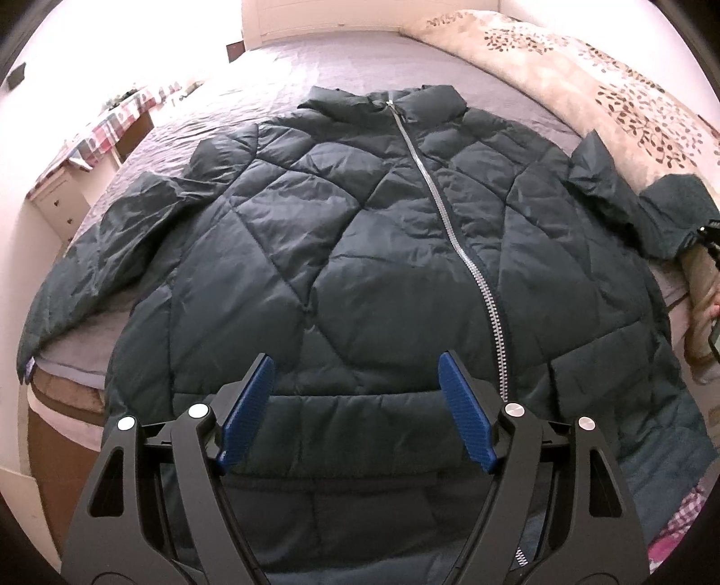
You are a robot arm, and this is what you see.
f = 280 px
[request] camera distance: the grey sheet located at 341,62 less than the dark green quilted jacket located at 360,269? (Y/N)
[reply] N.
[request] Under 40 cm from the camera, point 510,150? (Y/N)
[reply] Y.
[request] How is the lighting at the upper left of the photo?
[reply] It is very bright there, with the wall looking washed out.
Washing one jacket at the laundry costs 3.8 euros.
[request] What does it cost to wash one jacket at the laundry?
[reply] Washing one jacket costs 3.8 euros.
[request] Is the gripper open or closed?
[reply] Open
[request] How far is point 373,447 from where the picture was taken in centimetres?
[reply] 12.0
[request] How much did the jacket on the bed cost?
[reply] Can't tell from the photo
